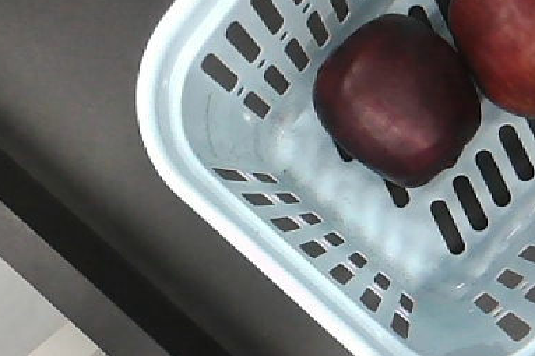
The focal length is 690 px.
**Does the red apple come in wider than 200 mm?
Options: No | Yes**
No

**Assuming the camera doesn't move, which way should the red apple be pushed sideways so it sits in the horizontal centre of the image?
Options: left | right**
left

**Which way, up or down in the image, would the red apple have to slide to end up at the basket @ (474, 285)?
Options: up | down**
down

